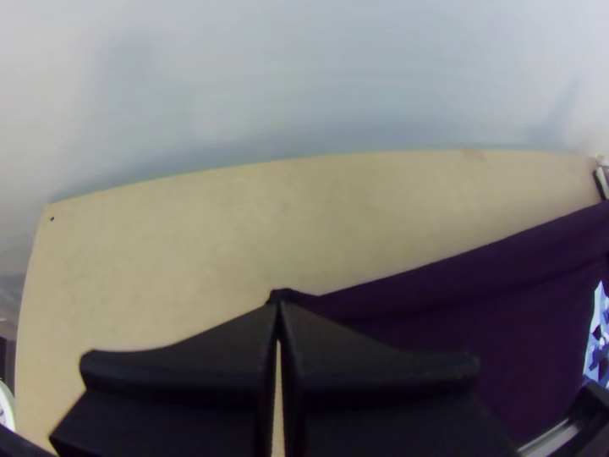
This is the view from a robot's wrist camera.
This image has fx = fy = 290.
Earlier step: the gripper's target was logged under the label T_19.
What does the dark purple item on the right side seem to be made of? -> It seems to be made of fabric.
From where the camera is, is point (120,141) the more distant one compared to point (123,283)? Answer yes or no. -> yes
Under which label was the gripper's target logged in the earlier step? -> The gripper's target was logged under the label T_19.
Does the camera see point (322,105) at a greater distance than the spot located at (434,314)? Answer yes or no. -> yes
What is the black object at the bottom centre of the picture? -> a robot gripper
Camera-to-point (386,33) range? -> Looks like 9.7 inches.
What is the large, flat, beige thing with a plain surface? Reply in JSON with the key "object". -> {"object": "tabletop"}
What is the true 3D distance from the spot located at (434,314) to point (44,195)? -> Straight line: 19.1 inches.
